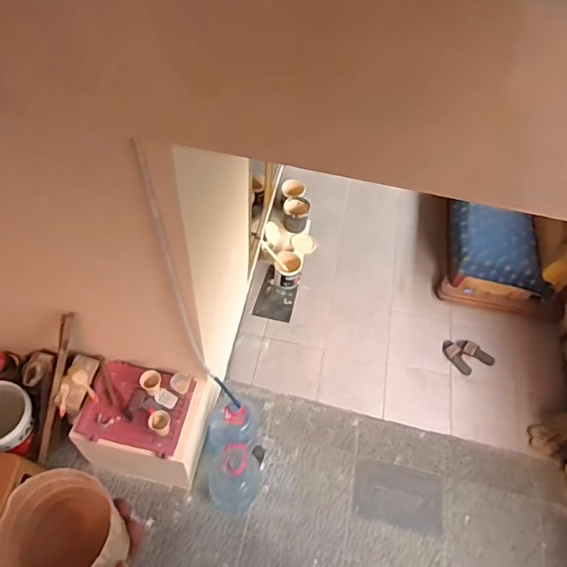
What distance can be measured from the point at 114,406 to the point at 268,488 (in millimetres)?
853

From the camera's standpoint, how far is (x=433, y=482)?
8.512 feet

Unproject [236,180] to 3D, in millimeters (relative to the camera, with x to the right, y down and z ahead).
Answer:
(-212, -464, 2266)

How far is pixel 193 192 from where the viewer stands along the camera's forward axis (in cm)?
217.9

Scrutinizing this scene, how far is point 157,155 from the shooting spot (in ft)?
4.252

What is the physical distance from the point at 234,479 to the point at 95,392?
2.261 ft

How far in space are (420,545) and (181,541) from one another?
3.652 feet

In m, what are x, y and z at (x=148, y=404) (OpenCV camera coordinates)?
(-0.585, 0.522, 2.179)

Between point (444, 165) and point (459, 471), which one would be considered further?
point (459, 471)

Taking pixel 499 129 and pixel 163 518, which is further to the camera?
pixel 163 518

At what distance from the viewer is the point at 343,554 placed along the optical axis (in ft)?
7.684

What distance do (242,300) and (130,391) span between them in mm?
868

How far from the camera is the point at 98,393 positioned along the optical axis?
6.963ft

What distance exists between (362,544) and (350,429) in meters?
0.546

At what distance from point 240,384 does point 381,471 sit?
89.1cm

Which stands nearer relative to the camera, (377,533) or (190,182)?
(190,182)

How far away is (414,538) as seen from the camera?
243.0 cm

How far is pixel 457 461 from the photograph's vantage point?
8.778ft

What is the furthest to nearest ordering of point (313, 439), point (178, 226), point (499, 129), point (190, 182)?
point (313, 439) > point (190, 182) > point (178, 226) > point (499, 129)

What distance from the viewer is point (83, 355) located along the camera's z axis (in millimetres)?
2243

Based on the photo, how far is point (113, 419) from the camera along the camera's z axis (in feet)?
6.948

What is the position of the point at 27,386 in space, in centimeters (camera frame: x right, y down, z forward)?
(-112.5, 45.2, 220.3)

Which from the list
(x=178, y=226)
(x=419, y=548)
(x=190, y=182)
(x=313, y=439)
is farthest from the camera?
(x=313, y=439)
